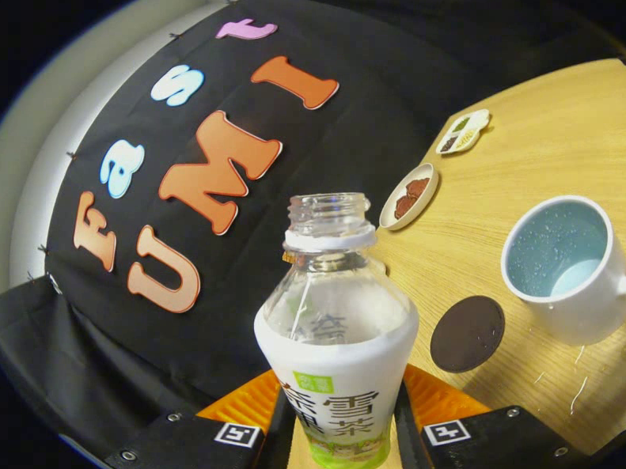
I want to know how far the white divided dish at column 463, row 131 is from the camera.
A: 0.342 m
B: 0.500 m
B
What's the distance to the round dark brown coaster at column 467, row 334 from the camera position?
A: 0.108 m
B: 0.202 m
B
Need to know the nearer one: the black cloth wall at column 385, row 77 or the small round dish at column 409, row 195.
A: the small round dish
B: the black cloth wall
A
How much distance lies between the spot at column 416, row 74 and the small round dish at column 409, row 195, point to point?
A: 0.584 m
B: 0.355 m
A
Looking at this photo, what's the depth of the spot at column 168, row 373?
A: 1.201 m
B: 0.735 m
C: 3.214 m
D: 1.965 m
B
Depth to the spot at column 510, row 402, please.
A: 0.241 m
B: 0.054 m
C: 0.114 m
C
Tell me the distance from the viewpoint to the spot at column 147, row 334.
A: 1.333 m
B: 0.726 m
C: 2.449 m
B
From the camera's point of view, which is nearer: the spot at column 380, row 402 or the spot at column 463, row 88?
A: the spot at column 380, row 402
B: the spot at column 463, row 88
A
